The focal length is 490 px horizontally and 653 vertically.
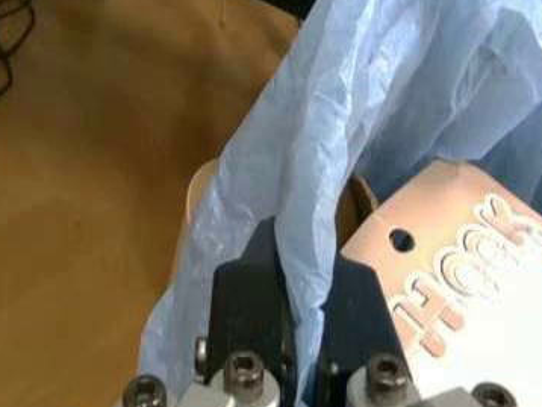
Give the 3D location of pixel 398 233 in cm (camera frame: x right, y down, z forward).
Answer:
(3.8, 0.7, 15.0)

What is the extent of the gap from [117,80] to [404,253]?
1.210m

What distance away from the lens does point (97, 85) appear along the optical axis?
1215 millimetres

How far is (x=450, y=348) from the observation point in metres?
0.126

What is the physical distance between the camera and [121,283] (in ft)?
3.252

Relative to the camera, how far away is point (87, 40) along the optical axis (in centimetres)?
127.0

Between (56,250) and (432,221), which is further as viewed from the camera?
(56,250)

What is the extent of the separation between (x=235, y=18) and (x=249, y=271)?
60.89 inches

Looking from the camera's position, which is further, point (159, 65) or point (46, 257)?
point (159, 65)

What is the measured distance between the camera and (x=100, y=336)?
0.923m

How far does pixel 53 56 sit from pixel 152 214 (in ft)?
1.320

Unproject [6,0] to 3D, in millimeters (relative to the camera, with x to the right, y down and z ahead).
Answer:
(-663, -380, 1221)

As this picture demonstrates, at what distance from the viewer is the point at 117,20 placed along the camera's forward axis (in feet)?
4.440

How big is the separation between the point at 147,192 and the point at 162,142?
12.9cm

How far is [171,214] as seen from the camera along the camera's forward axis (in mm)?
1125

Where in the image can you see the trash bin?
[491, 68]

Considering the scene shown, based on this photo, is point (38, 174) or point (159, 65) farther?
point (159, 65)

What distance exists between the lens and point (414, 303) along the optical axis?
0.133 metres
